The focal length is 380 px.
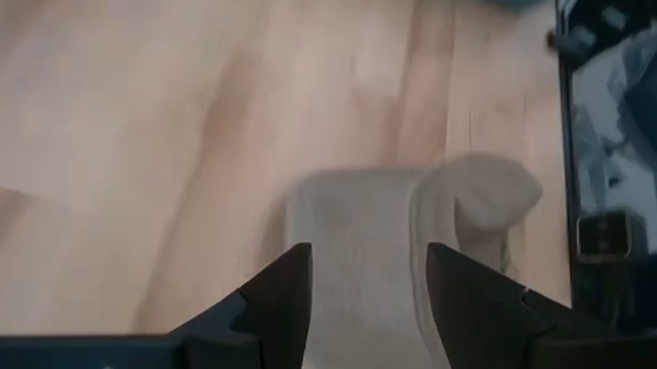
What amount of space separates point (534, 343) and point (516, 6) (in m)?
0.46

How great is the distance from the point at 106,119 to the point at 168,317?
122 millimetres

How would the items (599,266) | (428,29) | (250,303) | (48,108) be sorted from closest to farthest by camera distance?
(250,303) → (48,108) → (599,266) → (428,29)

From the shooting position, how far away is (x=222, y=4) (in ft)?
0.93

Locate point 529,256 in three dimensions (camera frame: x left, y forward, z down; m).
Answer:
(-0.177, 0.328, 0.064)

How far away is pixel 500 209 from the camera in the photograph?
26.8 cm

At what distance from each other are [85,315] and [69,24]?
174mm

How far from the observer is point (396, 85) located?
0.33 metres

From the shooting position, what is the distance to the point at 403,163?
304 mm

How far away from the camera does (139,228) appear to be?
216 mm

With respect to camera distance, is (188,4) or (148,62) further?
(188,4)

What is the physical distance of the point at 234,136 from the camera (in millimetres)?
256

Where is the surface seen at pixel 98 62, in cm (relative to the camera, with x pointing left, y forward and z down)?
(14.1, 23.6, -7.4)

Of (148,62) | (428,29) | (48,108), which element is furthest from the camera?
(428,29)

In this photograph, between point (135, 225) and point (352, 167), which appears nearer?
point (135, 225)

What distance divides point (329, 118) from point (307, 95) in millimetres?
24

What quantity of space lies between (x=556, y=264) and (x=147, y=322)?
33.4cm

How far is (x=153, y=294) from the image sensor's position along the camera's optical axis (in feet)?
0.68

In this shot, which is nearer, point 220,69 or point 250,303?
point 250,303

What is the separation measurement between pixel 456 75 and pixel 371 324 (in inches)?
10.17

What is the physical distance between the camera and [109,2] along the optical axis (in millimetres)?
251

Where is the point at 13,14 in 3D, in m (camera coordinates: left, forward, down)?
(0.182, 0.226, -0.098)

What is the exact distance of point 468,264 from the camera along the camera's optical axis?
0.283 feet
